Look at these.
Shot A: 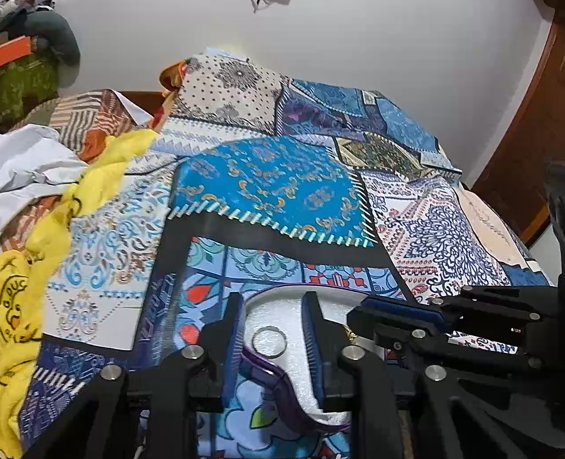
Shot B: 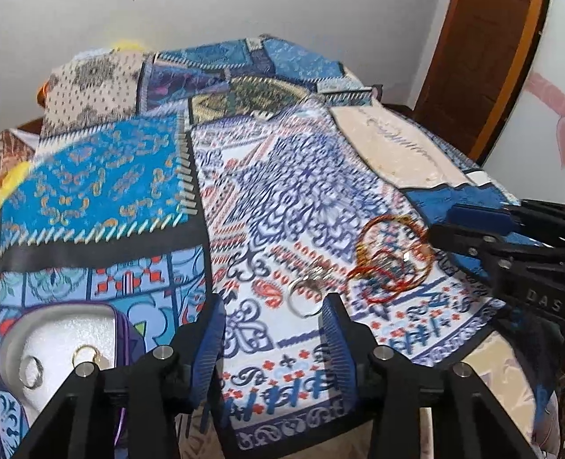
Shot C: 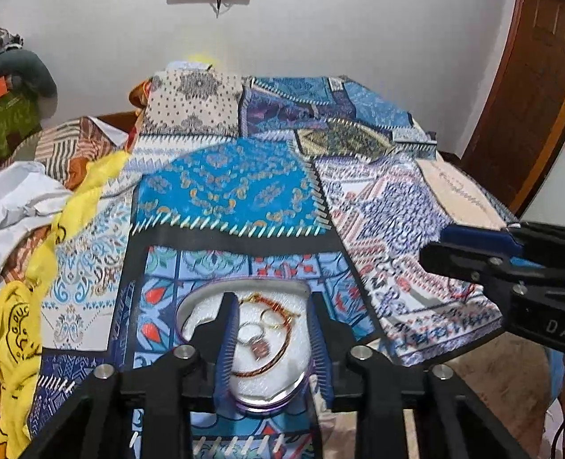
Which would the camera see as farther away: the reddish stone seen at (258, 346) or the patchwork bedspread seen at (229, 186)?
Probably the patchwork bedspread.

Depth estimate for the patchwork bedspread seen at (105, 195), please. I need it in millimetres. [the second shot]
It's about 216 mm away.

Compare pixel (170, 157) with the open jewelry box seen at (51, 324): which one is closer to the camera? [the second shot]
The open jewelry box seen at (51, 324), I think.

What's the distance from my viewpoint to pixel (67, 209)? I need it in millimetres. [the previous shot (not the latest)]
Somewhere near 193 mm.

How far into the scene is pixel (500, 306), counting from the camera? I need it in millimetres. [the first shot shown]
It's roughly 111 mm from the lens.

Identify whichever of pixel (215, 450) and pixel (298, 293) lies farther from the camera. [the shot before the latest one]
I'd go with pixel (298, 293).

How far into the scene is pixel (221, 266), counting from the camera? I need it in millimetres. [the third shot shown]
About 239 mm from the camera.

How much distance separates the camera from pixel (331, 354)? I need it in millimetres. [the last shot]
Looks like 77 mm.

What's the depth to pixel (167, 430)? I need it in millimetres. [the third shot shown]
Roughly 46 mm from the viewpoint.

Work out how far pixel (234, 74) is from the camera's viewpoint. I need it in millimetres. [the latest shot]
636 mm, roughly.

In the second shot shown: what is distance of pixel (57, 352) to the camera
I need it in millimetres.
Close to 105 mm.

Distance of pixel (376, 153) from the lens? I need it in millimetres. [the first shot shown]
Pixel (376, 153) sits about 493 mm away.

